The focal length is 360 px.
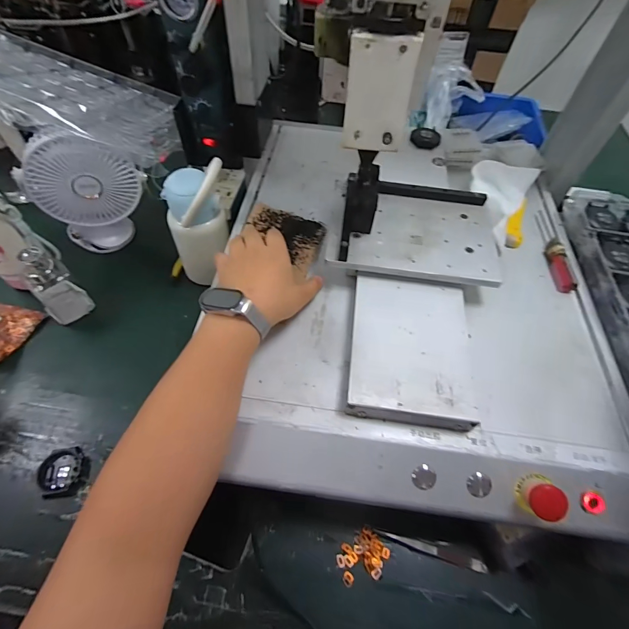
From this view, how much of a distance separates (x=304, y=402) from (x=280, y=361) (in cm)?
4.9

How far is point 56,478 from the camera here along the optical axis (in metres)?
0.42

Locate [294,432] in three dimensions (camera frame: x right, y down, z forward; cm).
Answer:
(-1.9, 10.9, 32.7)

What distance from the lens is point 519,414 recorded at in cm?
34.5

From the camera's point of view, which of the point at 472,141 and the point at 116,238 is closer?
the point at 472,141

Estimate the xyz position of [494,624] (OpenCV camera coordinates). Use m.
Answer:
(0.187, 0.321, 0.368)

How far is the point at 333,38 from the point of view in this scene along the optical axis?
0.31 m

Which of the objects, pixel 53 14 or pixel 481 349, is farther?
pixel 53 14

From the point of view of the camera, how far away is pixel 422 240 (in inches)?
16.35

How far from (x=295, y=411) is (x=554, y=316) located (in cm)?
31.7

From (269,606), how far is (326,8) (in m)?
0.56

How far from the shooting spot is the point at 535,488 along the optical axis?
309 millimetres

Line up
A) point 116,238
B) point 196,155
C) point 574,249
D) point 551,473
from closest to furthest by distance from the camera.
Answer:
point 551,473, point 574,249, point 196,155, point 116,238

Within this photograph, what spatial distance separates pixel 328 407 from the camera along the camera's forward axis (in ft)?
1.12

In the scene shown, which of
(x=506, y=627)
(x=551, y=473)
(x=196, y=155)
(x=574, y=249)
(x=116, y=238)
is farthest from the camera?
(x=116, y=238)

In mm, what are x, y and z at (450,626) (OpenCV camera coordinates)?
(140, 321, 365)

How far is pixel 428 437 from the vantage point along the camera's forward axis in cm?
33.0

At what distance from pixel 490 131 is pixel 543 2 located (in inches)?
12.62

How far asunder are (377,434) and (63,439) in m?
0.40

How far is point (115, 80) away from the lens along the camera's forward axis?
0.61 metres

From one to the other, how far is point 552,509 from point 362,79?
39.3cm

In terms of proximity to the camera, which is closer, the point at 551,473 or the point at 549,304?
the point at 551,473

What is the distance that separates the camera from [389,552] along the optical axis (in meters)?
0.40
